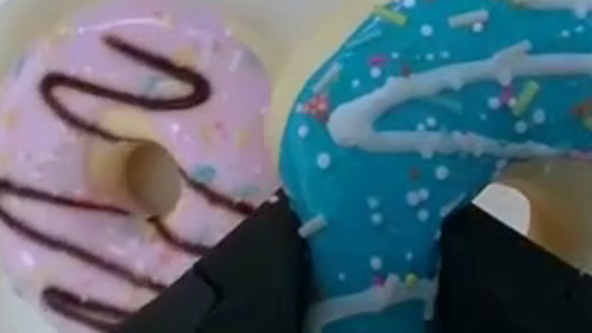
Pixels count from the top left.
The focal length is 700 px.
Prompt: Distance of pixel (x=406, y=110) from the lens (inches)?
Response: 3.3

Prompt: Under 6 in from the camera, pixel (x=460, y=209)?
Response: Yes

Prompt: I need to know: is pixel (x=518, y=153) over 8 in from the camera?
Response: No

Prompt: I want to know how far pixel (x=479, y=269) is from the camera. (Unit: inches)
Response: 3.0

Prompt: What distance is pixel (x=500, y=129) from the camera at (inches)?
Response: 3.4

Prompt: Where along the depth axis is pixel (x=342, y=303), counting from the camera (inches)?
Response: 3.4

